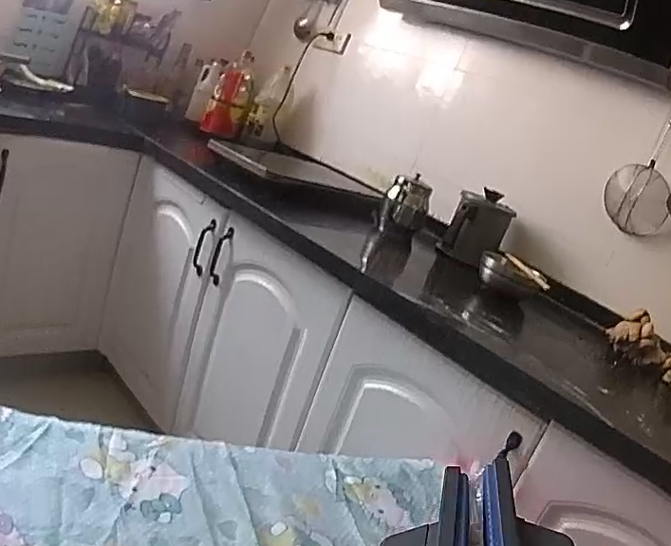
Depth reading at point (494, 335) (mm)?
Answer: About 838 millimetres
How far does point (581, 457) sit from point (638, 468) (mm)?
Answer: About 83 millimetres
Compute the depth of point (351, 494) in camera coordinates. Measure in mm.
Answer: About 637 millimetres
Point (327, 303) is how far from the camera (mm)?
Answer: About 1005 millimetres
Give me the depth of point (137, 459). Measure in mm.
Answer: About 574 millimetres
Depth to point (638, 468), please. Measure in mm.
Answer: About 621 millimetres
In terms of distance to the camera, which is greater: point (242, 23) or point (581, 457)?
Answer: Point (242, 23)
